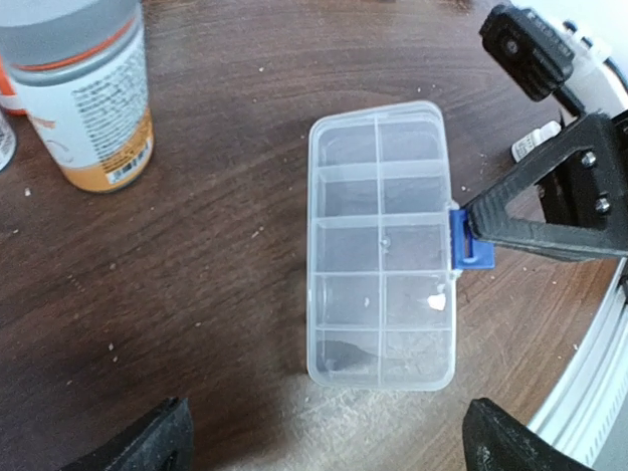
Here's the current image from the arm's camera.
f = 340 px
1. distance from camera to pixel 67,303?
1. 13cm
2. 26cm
1. 13cm
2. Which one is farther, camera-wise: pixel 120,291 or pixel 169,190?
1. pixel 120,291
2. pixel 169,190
2. pixel 169,190
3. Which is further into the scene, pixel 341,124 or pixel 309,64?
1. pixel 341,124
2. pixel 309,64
2. pixel 309,64
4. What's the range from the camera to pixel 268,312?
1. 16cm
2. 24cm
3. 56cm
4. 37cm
1. 16cm
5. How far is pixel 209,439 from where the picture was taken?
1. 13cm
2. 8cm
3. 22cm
1. 13cm
